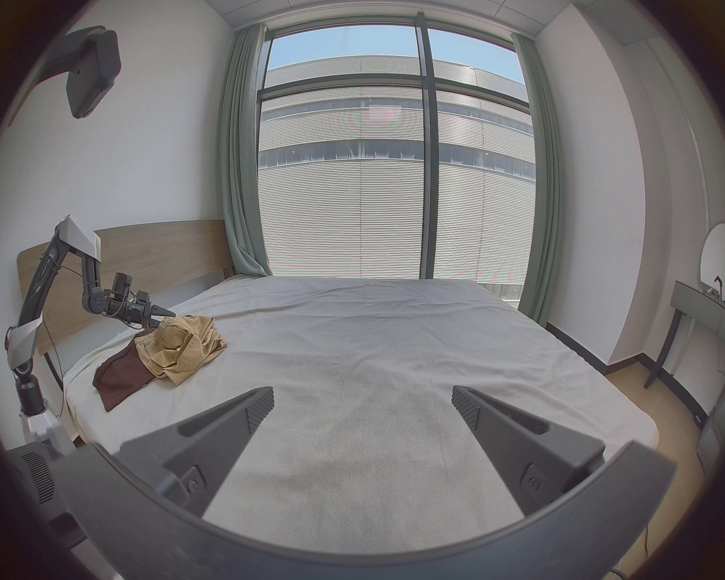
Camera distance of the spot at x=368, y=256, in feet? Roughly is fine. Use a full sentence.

The depth of the spot at x=368, y=256 is 5 feet.

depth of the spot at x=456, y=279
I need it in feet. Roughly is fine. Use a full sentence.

The camera sees the spot at x=456, y=279 at a depth of 5 feet.

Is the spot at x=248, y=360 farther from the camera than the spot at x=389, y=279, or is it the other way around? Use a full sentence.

In this photo, of the spot at x=248, y=360 and the spot at x=389, y=279, the more distant one is the spot at x=389, y=279.

